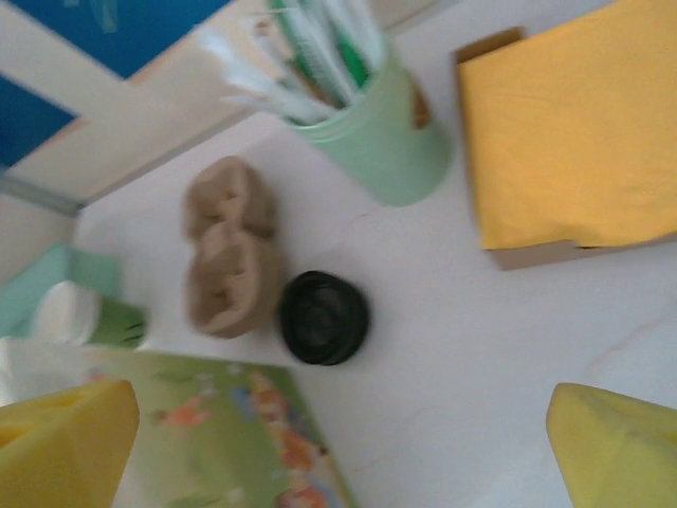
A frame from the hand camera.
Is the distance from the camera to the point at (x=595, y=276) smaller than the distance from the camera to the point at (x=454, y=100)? Yes
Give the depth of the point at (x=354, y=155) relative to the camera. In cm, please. Approx. 35.3 cm
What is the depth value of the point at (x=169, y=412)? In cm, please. Approx. 29.1 cm
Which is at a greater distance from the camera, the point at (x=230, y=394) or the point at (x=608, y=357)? The point at (x=230, y=394)
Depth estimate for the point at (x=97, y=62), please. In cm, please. Approx. 58.1 cm
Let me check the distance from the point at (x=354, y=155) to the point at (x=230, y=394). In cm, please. Approx. 22.9 cm
